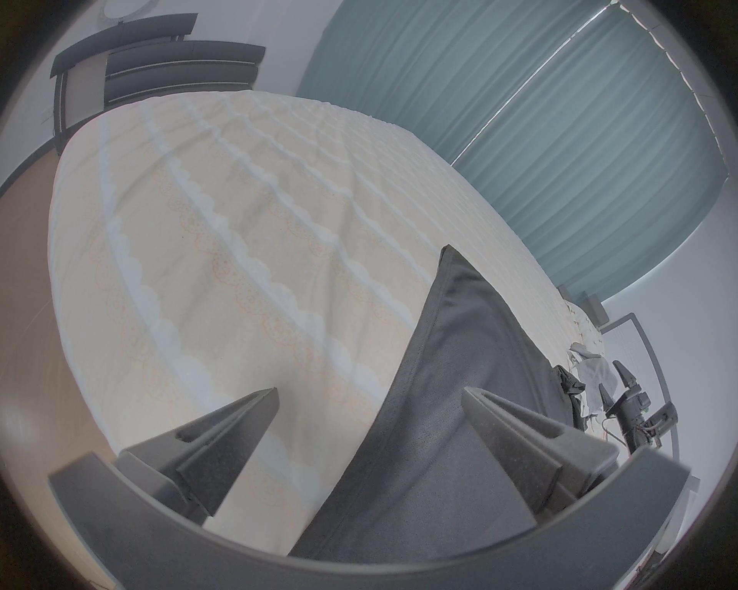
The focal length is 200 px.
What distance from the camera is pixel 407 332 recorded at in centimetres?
18.2

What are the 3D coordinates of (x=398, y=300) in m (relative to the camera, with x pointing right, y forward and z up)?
(0.030, 0.196, -0.005)

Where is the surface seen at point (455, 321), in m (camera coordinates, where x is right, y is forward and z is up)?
(0.102, 0.222, -0.031)

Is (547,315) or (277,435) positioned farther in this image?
(547,315)

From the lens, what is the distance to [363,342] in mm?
154

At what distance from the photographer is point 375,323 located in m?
0.168

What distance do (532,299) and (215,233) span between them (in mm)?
720

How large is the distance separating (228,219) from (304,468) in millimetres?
191

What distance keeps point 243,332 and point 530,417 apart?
154 millimetres

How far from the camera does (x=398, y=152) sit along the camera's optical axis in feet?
1.718

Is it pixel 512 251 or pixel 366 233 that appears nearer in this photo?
pixel 366 233

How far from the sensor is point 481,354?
220mm

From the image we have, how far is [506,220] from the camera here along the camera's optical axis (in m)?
1.288

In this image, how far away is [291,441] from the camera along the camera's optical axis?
96 mm

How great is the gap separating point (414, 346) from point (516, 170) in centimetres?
161.2

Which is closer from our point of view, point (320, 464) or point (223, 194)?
point (320, 464)

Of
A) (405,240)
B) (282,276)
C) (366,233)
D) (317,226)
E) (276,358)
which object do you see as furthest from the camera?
(405,240)

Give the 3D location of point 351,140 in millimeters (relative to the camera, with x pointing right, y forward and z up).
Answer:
(-38, 385, 355)

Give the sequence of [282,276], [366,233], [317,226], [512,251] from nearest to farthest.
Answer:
[282,276] < [317,226] < [366,233] < [512,251]

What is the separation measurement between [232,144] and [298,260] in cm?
20.6

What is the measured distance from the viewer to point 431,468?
0.125 meters

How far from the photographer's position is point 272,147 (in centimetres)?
22.5

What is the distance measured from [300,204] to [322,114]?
0.456m
